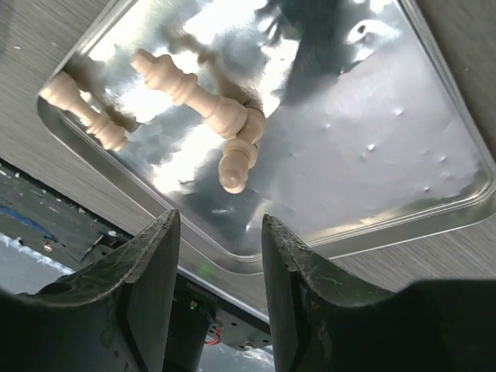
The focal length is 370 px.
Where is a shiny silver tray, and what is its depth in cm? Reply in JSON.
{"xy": [305, 43], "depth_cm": 15.1}
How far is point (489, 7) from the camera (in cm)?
12.8
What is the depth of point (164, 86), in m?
0.154
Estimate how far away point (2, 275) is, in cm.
43.4
